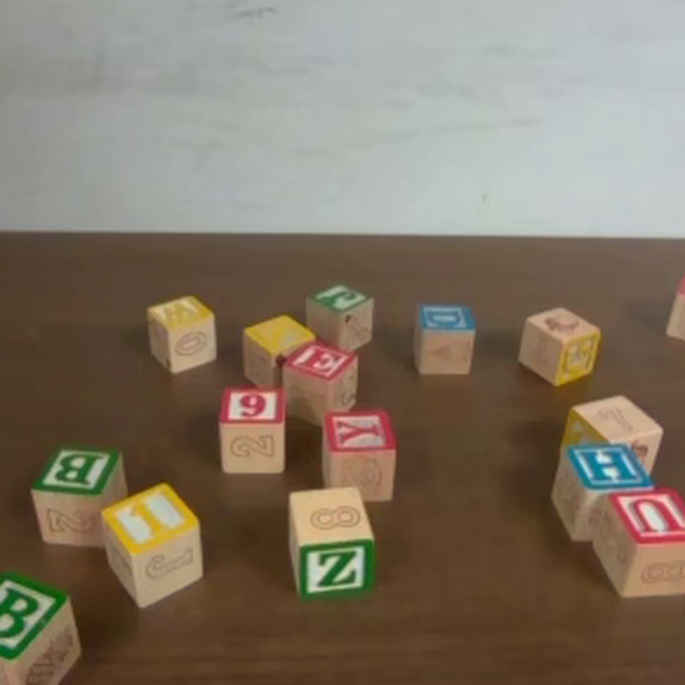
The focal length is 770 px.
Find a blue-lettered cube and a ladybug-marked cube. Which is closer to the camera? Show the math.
Blue-lettered cube: at (601, 469), depth ≈ 33.0 cm
Ladybug-marked cube: at (15, 643), depth ≈ 25.1 cm
Depths: 25.1 < 33.0
Closer to the camera: ladybug-marked cube
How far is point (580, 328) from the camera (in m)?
0.436
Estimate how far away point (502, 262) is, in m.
0.583
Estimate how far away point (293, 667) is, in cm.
28.0
